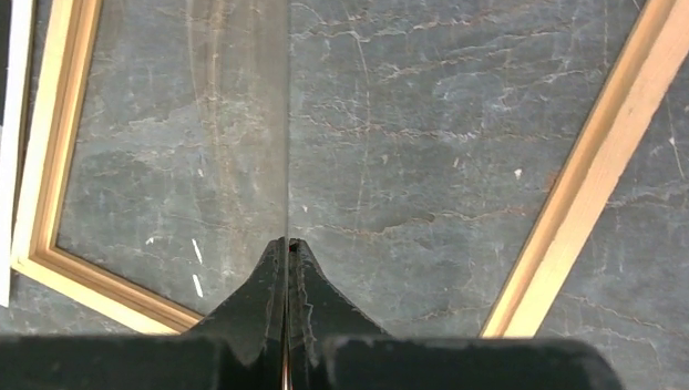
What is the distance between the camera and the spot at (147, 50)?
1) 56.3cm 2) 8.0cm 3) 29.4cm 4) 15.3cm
3
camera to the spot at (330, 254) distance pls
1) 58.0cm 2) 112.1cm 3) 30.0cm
3
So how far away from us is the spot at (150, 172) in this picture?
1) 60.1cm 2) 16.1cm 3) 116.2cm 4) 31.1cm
4
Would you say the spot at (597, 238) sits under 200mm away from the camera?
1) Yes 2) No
2
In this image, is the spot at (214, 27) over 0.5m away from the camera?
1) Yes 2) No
2
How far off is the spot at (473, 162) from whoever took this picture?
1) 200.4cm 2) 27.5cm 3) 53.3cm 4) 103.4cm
2
